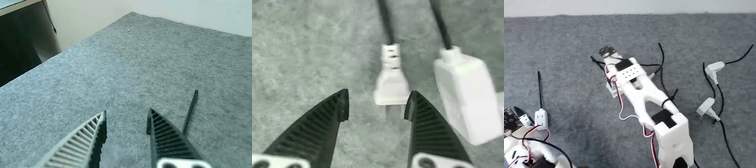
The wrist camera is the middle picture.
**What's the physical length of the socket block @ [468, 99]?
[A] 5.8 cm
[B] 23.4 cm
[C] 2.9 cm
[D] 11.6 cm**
A

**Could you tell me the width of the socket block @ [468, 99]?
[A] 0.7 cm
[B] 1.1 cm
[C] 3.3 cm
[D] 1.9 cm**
C

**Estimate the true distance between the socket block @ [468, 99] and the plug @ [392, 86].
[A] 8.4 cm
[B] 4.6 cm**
B

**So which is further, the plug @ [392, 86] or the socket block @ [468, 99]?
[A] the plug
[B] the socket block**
A

